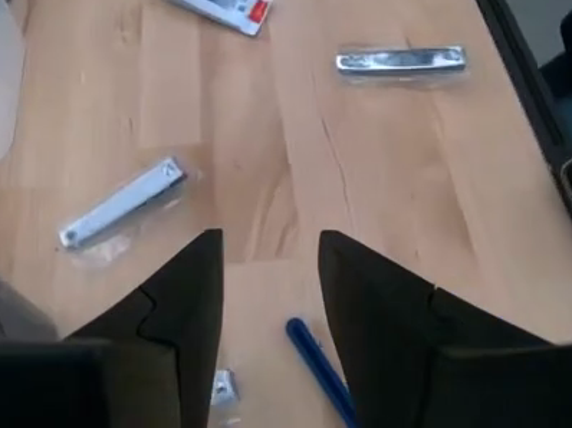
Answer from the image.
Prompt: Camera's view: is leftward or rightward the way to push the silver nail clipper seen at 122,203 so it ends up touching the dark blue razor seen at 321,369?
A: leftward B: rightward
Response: B

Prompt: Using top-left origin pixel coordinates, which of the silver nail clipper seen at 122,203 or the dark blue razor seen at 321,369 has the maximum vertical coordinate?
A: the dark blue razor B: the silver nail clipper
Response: A

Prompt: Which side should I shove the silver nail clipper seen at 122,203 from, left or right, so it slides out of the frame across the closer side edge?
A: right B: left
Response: A

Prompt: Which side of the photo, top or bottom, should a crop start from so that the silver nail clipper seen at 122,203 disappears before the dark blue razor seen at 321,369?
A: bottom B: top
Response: B

